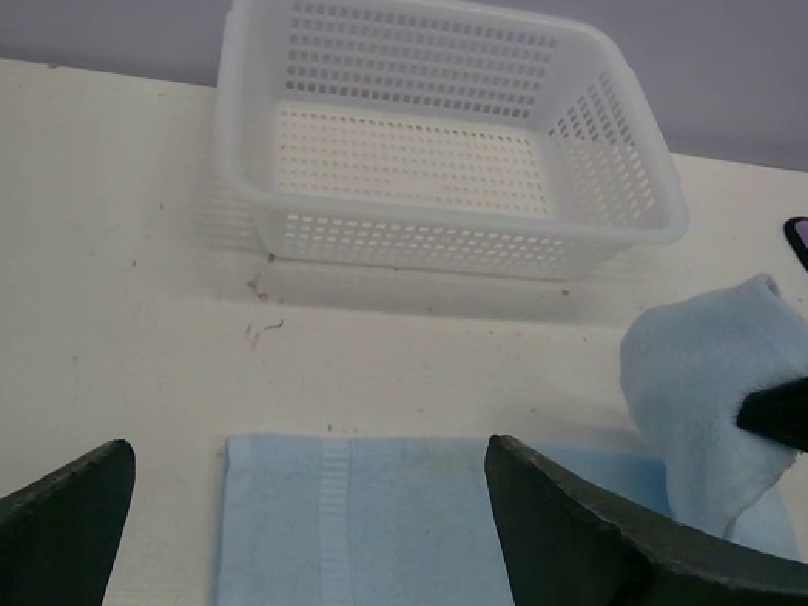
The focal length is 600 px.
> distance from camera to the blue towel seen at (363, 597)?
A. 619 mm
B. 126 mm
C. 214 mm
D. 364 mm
D. 364 mm
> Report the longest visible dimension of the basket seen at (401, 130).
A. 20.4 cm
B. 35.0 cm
B. 35.0 cm
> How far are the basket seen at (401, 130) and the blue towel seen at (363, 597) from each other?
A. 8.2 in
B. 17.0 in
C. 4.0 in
B. 17.0 in
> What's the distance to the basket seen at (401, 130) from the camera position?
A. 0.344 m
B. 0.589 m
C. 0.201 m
B. 0.589 m
